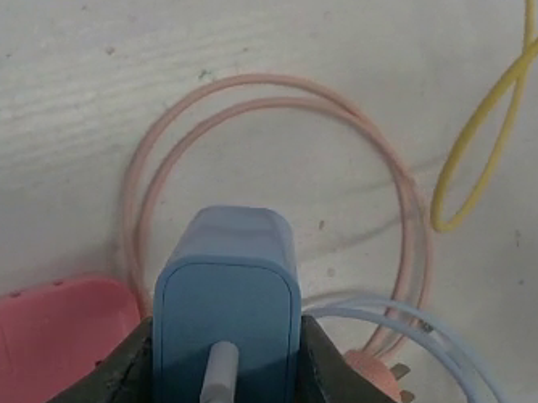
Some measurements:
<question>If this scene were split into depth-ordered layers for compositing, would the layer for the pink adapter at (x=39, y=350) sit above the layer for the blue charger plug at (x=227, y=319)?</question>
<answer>No.</answer>
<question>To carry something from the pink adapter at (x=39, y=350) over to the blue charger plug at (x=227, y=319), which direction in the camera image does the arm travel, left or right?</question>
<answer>Right.</answer>
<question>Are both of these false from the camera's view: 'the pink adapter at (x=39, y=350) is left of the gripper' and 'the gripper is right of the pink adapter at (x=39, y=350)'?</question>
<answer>No.</answer>
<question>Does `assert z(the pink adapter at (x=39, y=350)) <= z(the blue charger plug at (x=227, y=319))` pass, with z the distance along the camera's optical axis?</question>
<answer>No.</answer>
